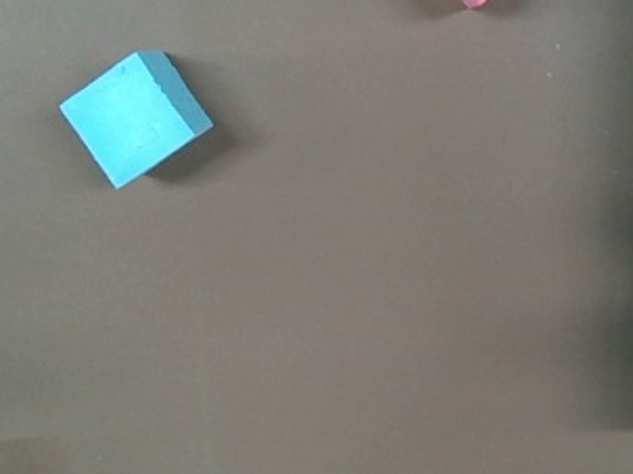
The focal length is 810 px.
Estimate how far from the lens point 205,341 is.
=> Around 59.1 cm
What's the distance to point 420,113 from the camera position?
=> Around 54.1 cm
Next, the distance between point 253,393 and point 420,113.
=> Around 23.5 cm
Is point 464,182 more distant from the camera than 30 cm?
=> Yes
